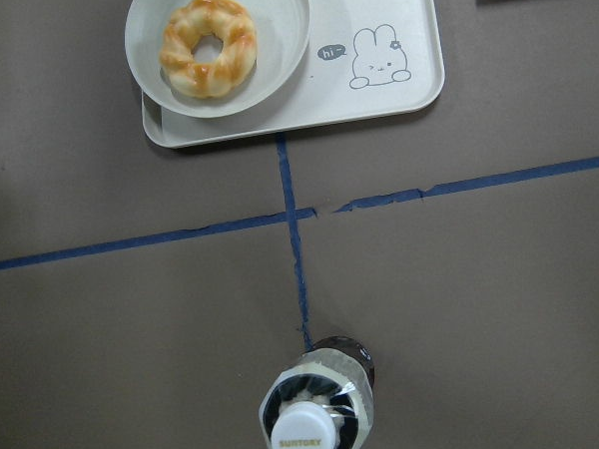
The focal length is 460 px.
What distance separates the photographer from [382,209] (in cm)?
43.8

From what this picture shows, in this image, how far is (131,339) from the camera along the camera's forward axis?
465mm

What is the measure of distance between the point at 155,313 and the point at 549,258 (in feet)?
1.230

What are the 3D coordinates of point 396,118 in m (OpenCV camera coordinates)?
(0.095, -0.103, 0.449)

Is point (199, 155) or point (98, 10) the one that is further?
point (98, 10)

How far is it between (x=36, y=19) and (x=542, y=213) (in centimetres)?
59.4

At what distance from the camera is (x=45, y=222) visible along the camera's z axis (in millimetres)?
503

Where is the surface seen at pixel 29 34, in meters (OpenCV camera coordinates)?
(-0.319, -0.225, 0.545)

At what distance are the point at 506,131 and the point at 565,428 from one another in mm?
263

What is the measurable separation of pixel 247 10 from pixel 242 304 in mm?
307

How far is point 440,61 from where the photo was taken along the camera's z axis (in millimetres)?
438

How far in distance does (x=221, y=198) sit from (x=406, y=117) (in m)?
0.200

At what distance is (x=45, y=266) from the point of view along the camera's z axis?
495mm

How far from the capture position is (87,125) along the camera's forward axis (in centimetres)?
51.1

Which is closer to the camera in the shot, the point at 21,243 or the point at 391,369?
the point at 391,369

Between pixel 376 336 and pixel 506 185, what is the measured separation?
0.182m

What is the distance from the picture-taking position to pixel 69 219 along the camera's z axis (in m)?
0.498

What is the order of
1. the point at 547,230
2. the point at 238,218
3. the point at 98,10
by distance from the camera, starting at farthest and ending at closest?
the point at 98,10, the point at 238,218, the point at 547,230

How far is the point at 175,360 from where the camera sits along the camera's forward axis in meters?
0.454

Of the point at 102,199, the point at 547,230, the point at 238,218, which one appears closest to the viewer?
the point at 547,230

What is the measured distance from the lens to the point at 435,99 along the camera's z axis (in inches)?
17.51

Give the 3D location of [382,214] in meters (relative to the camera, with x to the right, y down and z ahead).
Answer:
(0.079, -0.010, 0.438)

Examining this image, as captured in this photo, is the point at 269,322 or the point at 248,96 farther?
the point at 248,96
